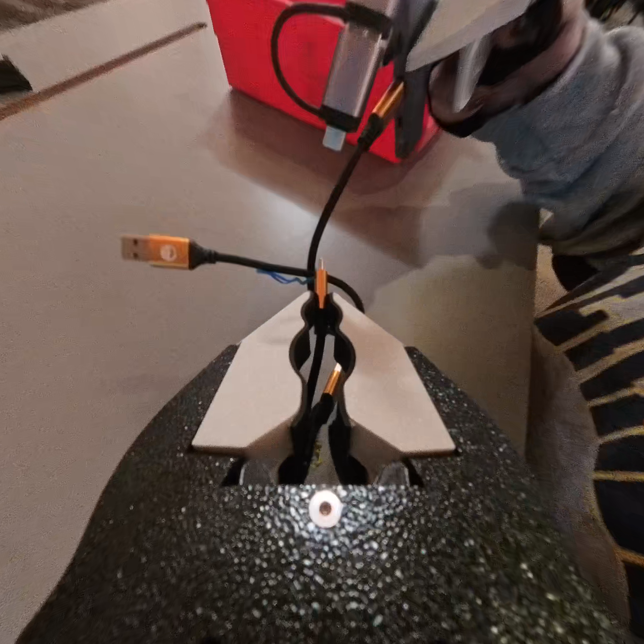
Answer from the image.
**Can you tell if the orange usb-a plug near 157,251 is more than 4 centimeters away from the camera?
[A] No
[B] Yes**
[B] Yes

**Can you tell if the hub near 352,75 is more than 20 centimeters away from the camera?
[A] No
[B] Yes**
[A] No

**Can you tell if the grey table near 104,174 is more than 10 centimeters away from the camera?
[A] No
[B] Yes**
[B] Yes

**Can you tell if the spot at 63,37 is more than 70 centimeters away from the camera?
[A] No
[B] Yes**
[A] No

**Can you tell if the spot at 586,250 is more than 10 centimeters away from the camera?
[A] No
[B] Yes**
[B] Yes

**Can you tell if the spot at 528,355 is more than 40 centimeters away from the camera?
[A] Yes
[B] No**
[B] No

